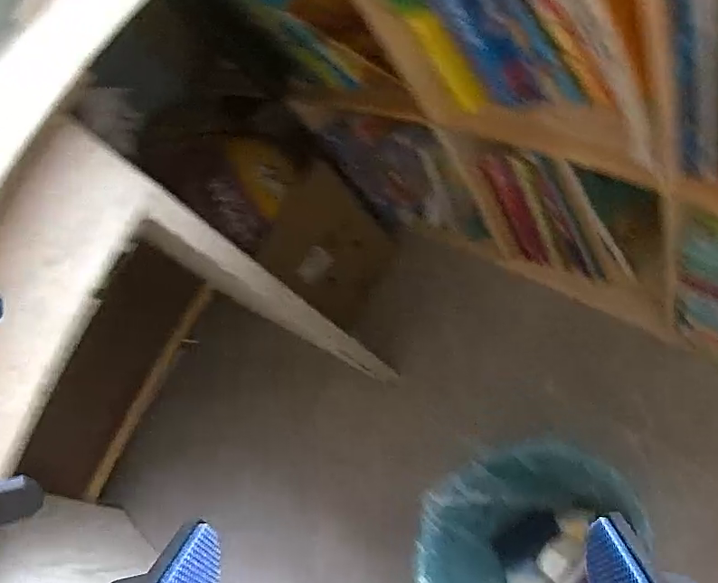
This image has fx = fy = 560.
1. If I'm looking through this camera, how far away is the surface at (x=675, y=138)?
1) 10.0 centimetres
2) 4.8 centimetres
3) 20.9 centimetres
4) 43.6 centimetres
4)
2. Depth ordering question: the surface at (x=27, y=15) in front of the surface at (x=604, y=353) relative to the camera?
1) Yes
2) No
1)
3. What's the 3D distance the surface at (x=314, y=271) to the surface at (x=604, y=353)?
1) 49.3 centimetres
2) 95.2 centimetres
1)
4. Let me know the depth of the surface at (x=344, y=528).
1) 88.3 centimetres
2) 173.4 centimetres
1)
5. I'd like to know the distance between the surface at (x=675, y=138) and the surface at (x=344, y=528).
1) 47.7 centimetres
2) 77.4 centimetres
2)
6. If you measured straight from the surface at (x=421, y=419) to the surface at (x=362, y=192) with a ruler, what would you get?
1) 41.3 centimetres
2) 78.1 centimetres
1)
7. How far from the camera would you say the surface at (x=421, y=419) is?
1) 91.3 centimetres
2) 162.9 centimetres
1)
